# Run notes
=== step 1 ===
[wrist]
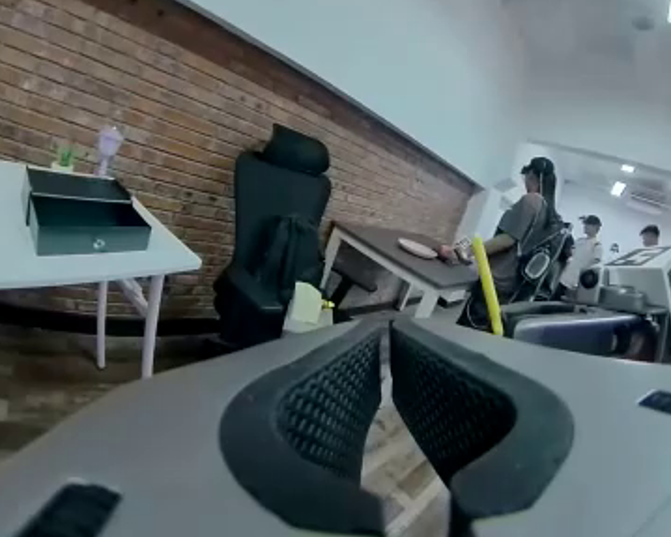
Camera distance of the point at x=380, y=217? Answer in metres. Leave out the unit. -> 1.98
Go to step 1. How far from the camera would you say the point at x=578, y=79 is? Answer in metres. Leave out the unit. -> 1.87
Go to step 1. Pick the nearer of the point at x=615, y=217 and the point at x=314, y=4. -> point at x=314, y=4
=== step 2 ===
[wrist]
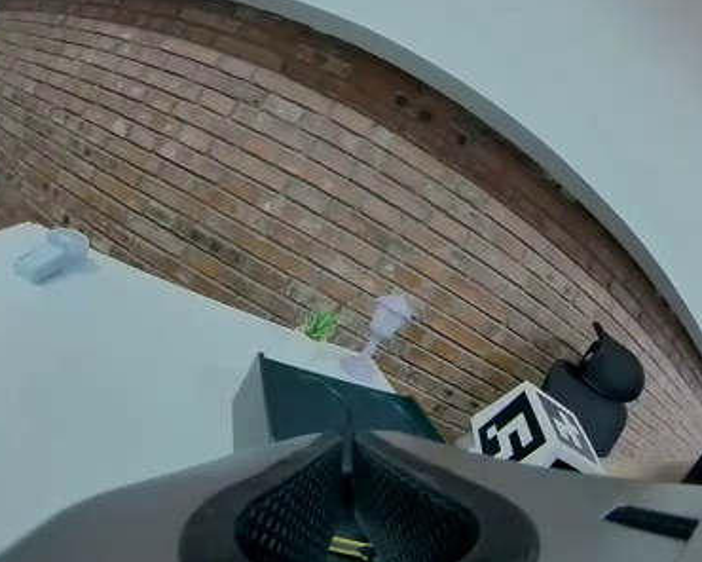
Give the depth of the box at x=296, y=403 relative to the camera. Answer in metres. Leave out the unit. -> 0.26
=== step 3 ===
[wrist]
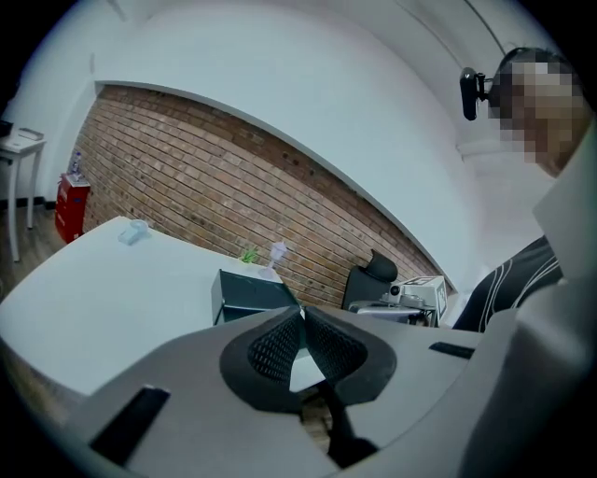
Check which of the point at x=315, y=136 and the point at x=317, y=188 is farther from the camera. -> point at x=317, y=188
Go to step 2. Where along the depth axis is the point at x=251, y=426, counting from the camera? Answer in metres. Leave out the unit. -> 0.23
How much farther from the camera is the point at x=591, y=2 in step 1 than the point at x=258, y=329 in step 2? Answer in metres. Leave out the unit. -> 0.50
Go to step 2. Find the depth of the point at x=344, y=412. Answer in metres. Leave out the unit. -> 0.29
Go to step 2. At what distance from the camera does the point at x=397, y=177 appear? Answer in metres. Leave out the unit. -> 0.71
